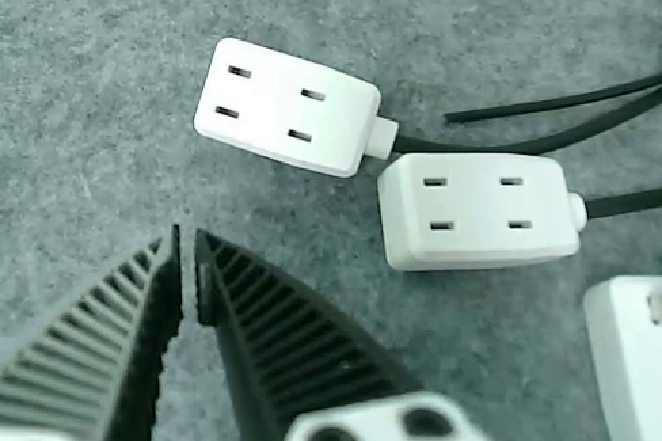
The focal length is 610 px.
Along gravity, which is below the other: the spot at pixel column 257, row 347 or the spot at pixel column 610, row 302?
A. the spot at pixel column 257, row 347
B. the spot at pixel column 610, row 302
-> B
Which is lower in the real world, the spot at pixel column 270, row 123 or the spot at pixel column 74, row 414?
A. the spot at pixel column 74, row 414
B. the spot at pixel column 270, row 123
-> B
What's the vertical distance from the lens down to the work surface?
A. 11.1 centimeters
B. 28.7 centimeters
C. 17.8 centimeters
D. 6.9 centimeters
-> C
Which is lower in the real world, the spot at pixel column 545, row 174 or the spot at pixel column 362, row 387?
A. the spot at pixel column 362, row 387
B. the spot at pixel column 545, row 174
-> B
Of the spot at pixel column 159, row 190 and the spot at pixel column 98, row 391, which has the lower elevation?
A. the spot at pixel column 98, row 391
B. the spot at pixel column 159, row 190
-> B
